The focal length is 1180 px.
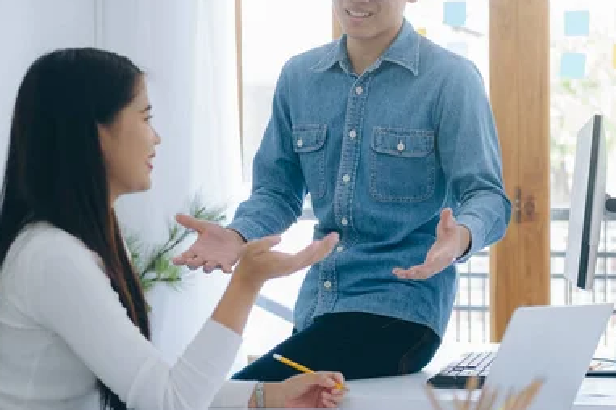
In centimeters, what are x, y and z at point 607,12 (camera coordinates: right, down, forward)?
(92, -60, 363)

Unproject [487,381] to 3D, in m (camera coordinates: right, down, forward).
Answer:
(0.20, 0.20, 1.30)

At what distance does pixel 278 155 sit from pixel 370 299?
0.40 meters

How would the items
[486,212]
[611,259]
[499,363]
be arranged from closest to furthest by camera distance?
[499,363]
[486,212]
[611,259]

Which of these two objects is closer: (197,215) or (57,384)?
(57,384)

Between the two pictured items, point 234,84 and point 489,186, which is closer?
point 489,186

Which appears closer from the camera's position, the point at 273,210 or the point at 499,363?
the point at 499,363

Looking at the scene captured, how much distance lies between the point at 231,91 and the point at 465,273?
101 centimetres

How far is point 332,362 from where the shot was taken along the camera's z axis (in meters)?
2.01

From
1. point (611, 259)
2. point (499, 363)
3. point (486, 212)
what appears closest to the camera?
point (499, 363)

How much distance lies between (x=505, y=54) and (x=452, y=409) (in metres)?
2.24

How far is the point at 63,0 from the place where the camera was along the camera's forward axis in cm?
401

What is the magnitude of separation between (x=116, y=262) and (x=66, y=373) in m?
0.18

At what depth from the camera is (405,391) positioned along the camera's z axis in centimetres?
179

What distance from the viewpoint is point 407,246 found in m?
2.12

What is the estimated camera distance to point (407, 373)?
2019 mm

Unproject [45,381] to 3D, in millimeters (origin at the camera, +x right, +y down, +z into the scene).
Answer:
(-335, 226, 1535)

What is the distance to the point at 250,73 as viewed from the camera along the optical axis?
13.7ft

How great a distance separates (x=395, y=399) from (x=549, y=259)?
6.75ft

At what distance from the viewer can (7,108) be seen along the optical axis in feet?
12.3

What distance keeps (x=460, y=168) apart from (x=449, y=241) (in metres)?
0.34

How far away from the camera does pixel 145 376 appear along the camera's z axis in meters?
1.47

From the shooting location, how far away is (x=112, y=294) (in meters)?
1.51
